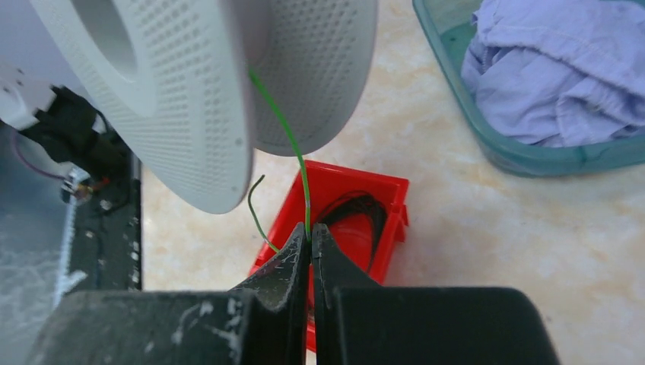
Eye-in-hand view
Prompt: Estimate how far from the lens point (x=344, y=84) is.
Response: 14.2 centimeters.

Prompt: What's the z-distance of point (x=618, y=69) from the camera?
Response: 32.1 centimeters.

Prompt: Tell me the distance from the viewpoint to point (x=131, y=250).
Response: 47.2 centimeters.

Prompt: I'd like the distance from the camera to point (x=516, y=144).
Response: 30.4 centimeters.

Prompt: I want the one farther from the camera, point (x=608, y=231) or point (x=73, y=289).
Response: Point (x=73, y=289).

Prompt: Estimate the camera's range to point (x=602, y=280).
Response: 30.4 centimeters.

